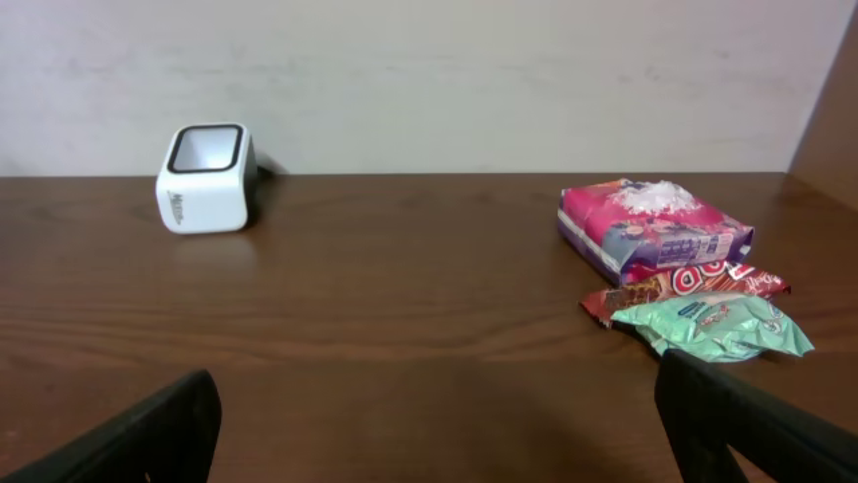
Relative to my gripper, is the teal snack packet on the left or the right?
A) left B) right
B
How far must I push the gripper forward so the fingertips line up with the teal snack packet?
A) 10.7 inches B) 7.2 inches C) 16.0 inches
B
